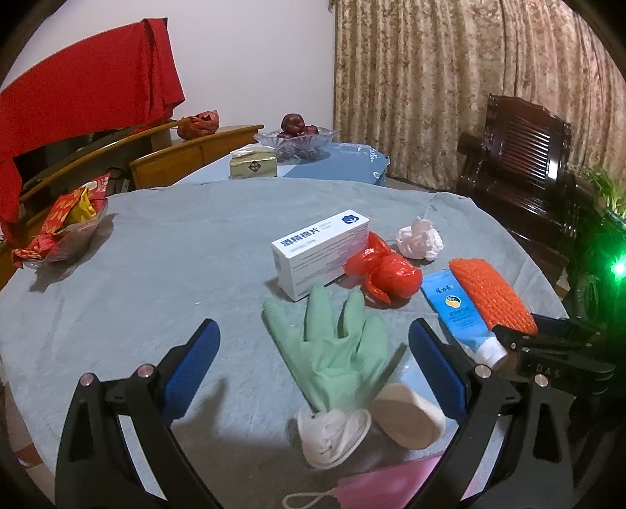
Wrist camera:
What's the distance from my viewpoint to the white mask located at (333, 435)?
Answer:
0.10m
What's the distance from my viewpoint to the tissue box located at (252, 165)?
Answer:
0.54m
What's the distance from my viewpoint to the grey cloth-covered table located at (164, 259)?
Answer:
0.30m
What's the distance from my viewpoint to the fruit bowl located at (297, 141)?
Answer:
0.63m
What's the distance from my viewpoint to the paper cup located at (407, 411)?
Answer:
0.11m
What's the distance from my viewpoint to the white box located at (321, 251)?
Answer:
0.23m
